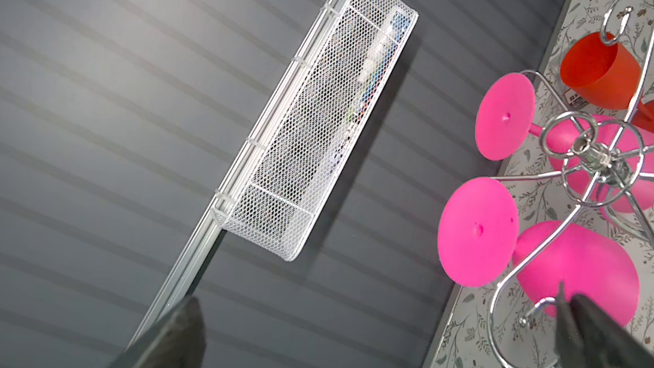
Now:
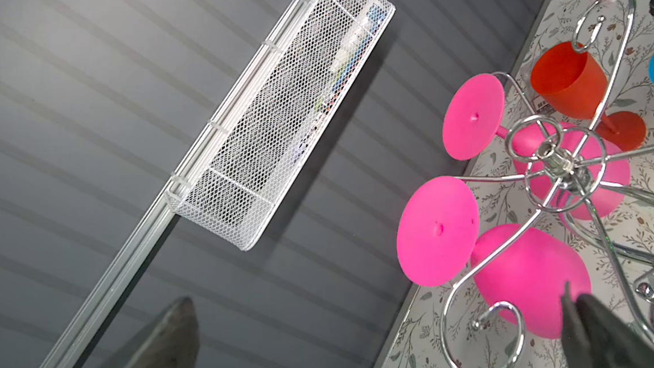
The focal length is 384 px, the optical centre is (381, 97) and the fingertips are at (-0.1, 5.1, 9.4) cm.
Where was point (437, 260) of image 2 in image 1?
[478, 261]
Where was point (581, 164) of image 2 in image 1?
[618, 157]
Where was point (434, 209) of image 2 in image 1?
[472, 211]
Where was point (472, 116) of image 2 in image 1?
[503, 116]
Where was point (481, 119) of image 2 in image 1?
[513, 119]
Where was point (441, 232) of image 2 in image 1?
[481, 233]
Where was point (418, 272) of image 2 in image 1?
[460, 274]
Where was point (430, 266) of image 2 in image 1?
[471, 268]
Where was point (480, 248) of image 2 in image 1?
[521, 247]
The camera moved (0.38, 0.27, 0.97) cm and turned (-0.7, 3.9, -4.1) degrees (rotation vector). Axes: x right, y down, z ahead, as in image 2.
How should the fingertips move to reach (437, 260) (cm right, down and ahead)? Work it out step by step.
Same point in image 1: (478, 261)
Lens distortion: small
Corrected for the turn = (478, 261) rotated by (0.7, -3.9, 4.1) degrees = (439, 259)
Parallax in x = 439 - 437 = 2 px, too small to triangulate
Estimated depth ~ 26.7 cm
Right of the camera ~ 3.9 cm
Down from the camera ~ 10.5 cm
From the fingertips = (right, down, depth) - fingertips = (3.9, 10.5, 26.7) - (-0.1, 5.1, 9.4) = (4.0, 5.4, 17.3) cm
Between the fingers? no
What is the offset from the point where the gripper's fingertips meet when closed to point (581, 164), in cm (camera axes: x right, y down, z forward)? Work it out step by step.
Same point in image 1: (618, 157)
Lens distortion: small
Corrected for the turn = (618, 157) rotated by (0.7, -3.9, 4.1) degrees = (578, 165)
Parallax in x = 578 - 581 = -3 px, too small to triangulate
Estimated depth ~ 23.6 cm
Right of the camera ~ 12.3 cm
Down from the camera ~ 3.8 cm
From the fingertips = (right, down, depth) - fingertips = (12.3, 3.8, 23.6) - (-0.1, 5.1, 9.4) = (12.4, -1.3, 14.2) cm
Between the fingers? no
